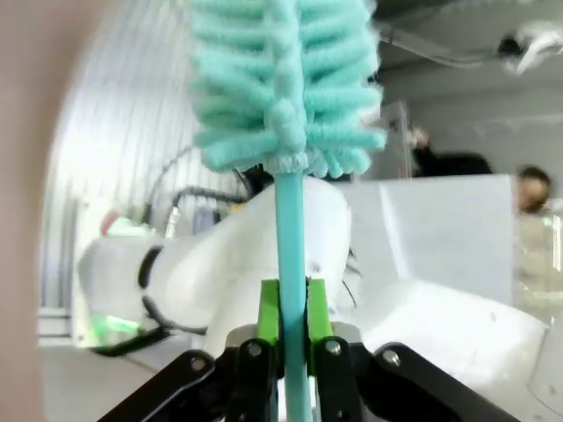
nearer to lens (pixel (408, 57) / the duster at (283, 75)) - The duster at (283, 75)
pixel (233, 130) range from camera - 11.5 cm
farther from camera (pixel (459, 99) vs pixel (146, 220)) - Pixel (459, 99)
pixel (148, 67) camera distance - 62.2 cm
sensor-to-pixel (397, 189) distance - 64.2 cm
